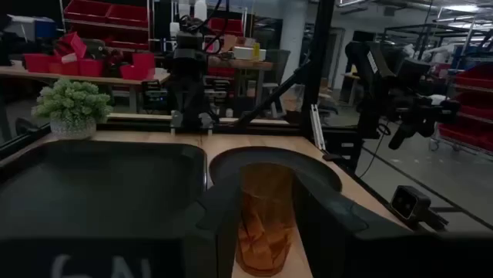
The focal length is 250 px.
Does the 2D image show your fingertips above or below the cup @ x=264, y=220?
above
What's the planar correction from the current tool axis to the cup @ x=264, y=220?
right by 0.7 centimetres, then down by 11.7 centimetres
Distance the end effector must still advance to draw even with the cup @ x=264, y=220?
12.9 centimetres
